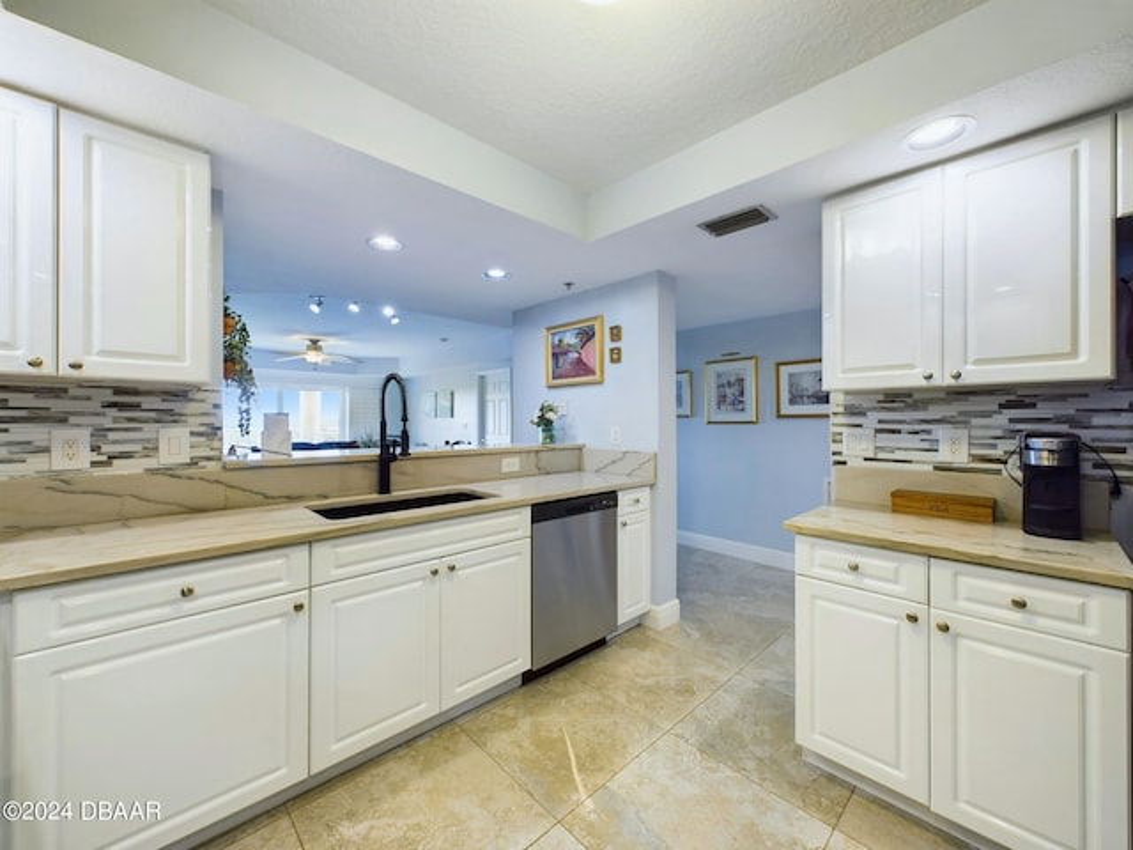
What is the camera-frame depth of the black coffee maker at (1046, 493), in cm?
142.0
